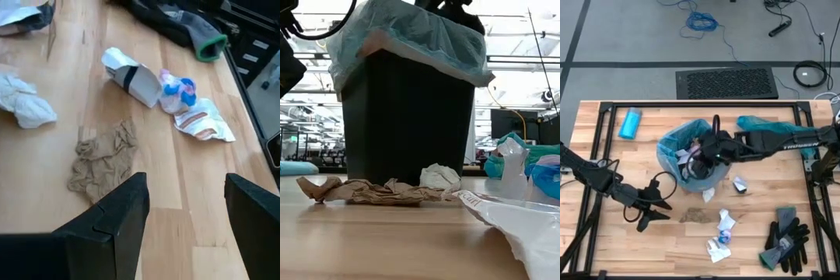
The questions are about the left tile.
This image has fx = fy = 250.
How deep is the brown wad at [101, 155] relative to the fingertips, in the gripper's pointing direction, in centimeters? 12.0 cm.
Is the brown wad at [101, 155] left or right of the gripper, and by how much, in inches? Left 2.8 in.
